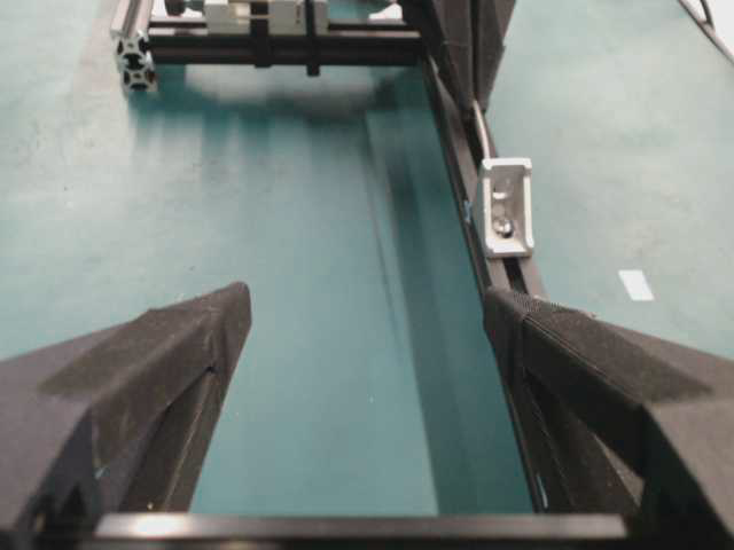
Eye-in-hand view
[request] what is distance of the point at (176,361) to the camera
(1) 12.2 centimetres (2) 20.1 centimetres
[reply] 1
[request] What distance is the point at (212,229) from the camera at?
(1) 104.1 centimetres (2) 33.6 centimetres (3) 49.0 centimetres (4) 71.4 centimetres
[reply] 2
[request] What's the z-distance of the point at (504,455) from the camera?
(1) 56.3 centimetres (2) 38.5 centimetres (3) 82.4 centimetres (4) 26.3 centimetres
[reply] 4
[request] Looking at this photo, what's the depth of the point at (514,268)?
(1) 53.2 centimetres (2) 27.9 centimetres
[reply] 2
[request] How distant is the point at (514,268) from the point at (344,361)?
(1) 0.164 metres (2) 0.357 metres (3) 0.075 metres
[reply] 3
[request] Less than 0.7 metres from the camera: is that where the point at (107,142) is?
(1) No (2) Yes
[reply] 2
